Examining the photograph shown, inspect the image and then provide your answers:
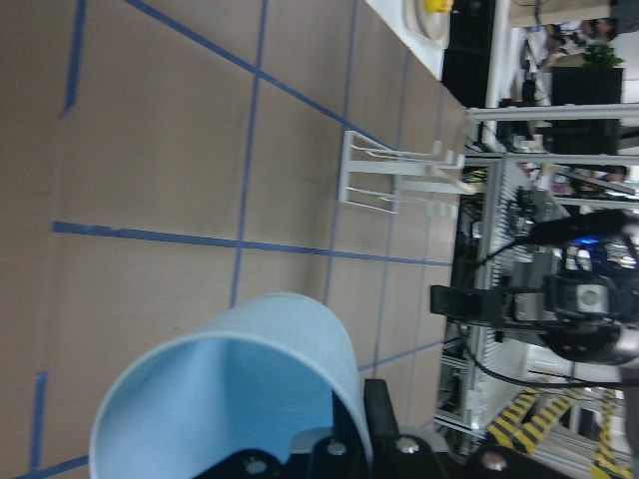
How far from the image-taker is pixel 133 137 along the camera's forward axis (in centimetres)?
48.6

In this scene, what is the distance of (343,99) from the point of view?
2.689 ft

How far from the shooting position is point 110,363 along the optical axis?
494 millimetres

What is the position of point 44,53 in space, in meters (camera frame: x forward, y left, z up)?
(0.404, 0.243, 0.165)

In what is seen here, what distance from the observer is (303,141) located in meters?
0.734

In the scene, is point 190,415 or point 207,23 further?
point 207,23

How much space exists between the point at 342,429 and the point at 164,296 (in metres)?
0.460

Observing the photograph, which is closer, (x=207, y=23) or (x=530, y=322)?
(x=530, y=322)

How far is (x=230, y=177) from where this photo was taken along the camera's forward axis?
610 mm

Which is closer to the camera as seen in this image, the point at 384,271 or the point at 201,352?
the point at 201,352

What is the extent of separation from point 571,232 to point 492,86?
181.1 centimetres

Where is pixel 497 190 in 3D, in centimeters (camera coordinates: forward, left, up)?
(195.5, -74.0, 21.6)

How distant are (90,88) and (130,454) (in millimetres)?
397

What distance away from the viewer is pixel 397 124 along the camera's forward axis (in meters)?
1.017

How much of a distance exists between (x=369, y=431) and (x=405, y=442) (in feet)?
0.045

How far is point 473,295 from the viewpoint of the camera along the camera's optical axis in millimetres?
377

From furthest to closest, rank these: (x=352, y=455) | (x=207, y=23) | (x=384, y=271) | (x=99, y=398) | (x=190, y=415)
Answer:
1. (x=384, y=271)
2. (x=207, y=23)
3. (x=99, y=398)
4. (x=190, y=415)
5. (x=352, y=455)

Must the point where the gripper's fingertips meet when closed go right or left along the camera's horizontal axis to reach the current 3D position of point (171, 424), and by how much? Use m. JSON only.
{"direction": "left", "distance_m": 0.067}

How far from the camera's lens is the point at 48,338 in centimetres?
43.7

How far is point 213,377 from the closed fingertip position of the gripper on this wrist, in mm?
70

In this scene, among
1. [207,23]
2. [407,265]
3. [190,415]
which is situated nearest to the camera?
[190,415]

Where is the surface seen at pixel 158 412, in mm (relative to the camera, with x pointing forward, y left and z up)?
(165, 58, -61)

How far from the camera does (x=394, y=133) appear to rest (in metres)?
1.007

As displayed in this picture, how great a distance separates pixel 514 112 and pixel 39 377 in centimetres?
137.5

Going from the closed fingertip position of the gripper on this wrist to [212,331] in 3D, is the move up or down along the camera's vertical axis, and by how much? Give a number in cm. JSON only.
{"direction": "up", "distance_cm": 3.1}

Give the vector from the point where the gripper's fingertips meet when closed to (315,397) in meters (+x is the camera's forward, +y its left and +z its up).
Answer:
(0.057, 0.016, -0.016)

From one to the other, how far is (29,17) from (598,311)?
50.1cm
